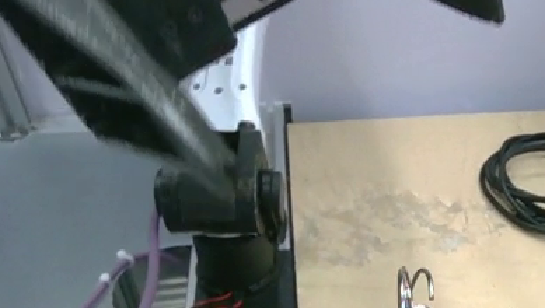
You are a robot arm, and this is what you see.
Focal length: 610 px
> Not the pixel distance, the real one: how far is the spot at pixel (x=444, y=123) from the spot at pixel (x=477, y=233)?
A: 130 mm
B: 323 mm
C: 82 mm
D: 205 mm
D
> Estimate how far from the lens the spot at pixel (x=477, y=233) is.
A: 1060 mm
B: 307 mm
C: 165 mm
D: 570 mm
D
> Which of the spot at pixel (x=350, y=23) and the spot at pixel (x=206, y=98) is the camera farther from?
A: the spot at pixel (x=350, y=23)
B: the spot at pixel (x=206, y=98)
A
> Could you work out the distance between the spot at pixel (x=13, y=123) and the spot at pixel (x=202, y=178)?
A: 144 mm
B: 658 mm
C: 397 mm
D: 239 mm
B
> Where along the depth axis is the spot at pixel (x=202, y=178), counting from the camera?
A: 38 mm
B: 167 mm
C: 62 mm
D: 102 mm
B
> How much distance separates the camera from the spot at pixel (x=13, y=123)?
A: 464 mm
B: 768 mm
C: 1270 mm
D: 280 mm
B
